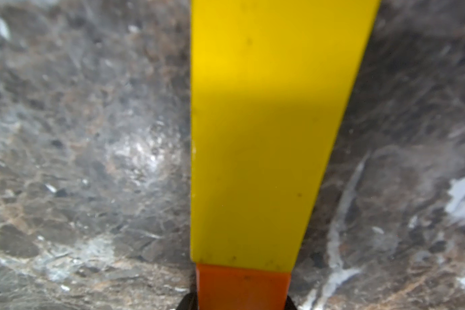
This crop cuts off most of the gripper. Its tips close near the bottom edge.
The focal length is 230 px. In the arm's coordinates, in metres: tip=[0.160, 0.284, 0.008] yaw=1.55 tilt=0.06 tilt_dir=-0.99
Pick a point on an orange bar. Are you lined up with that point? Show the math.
Orange bar: pixel (242, 297)
Spot straight below the gripper: (236, 300)
Gap right in the image ≈ 0.003 m
Gap up in the image ≈ 0.022 m
Image right, in the arm's axes = (cos(yaw), sin(yaw)) = (cos(1.55), sin(1.55)) = (0.021, 1.000)
Image up, in the arm's axes = (-sin(yaw), cos(yaw)) = (-1.000, 0.021)
Move = gap right · image right + gap up · image up = 0.003 · (0.021, 1.000) + 0.022 · (-1.000, 0.021) = (-0.022, 0.003) m
Target = tip + move = (0.160, 0.284) + (-0.022, 0.003) = (0.138, 0.287) m
Distance to move = √((-0.022)² + 0.003²) = 0.022 m
Lined up (within 0.02 m)? 0.022 ≥ 0.02, so no
